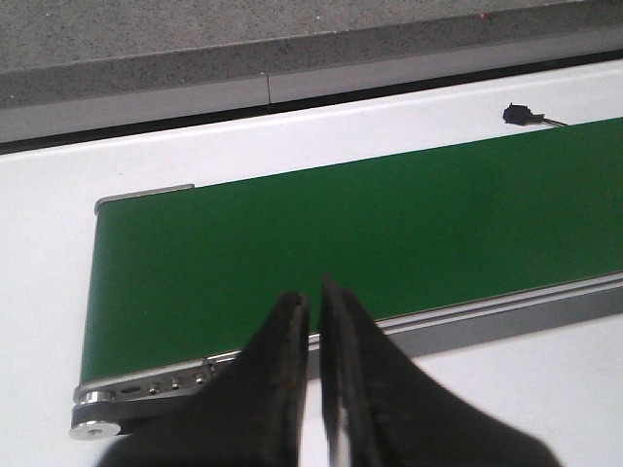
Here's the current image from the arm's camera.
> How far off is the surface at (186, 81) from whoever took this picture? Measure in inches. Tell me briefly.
The surface at (186, 81) sits 20.0 inches from the camera.
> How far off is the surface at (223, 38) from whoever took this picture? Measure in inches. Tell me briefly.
The surface at (223, 38) sits 19.4 inches from the camera.
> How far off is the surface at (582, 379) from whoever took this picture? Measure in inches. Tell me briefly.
The surface at (582, 379) sits 13.9 inches from the camera.
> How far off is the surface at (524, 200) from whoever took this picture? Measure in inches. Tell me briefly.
The surface at (524, 200) sits 14.8 inches from the camera.
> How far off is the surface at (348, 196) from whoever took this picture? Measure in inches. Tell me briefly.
The surface at (348, 196) sits 15.2 inches from the camera.
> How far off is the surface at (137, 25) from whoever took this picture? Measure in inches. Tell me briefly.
The surface at (137, 25) sits 20.1 inches from the camera.
